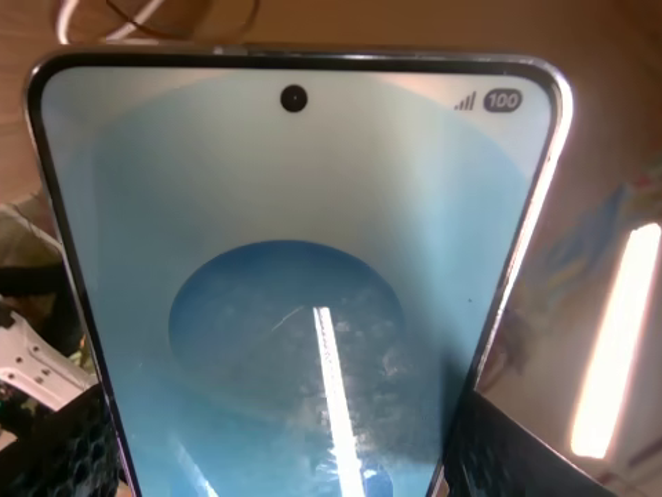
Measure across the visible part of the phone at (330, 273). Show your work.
Real size ≈ 7.3 cm
Endpoints: (71, 273), (513, 273)
Size in pixels = 513 - 71 = 442 px
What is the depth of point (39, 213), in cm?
231.0
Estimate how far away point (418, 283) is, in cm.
7.4
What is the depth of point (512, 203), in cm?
6.7
